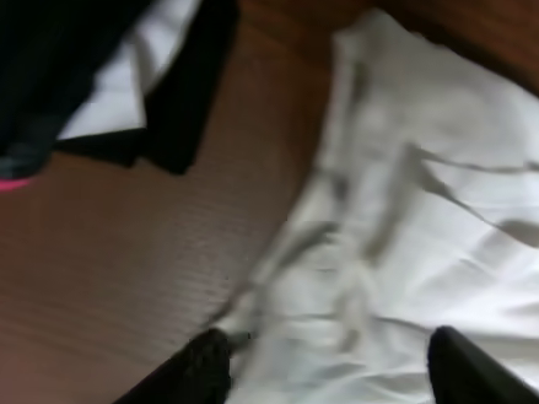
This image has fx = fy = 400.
Looking down the gripper's axis, how far ahead of the tips is the wrinkled white T-shirt at pixel (486, 231)? Report lengths in centimetres. No need to be exact.
Approx. 13 centimetres.

Looking down the gripper's axis, how far ahead of the tips is the black garment at pixel (32, 73)? Report lengths in centimetres. No need to be exact.
Approx. 7 centimetres.

Which one, up or down in the camera frame, makes the tool point straight at the black garment at pixel (32, 73)?
Nudge it up.

Tell me whether the black garment at pixel (32, 73) is left or right of the end effector.
My answer: left.

Could you tell me how far to the left or right the wrinkled white T-shirt at pixel (486, 231) is from the fingers? Report lengths in centimetres. No need to be exact.
That's 9 centimetres to the right.

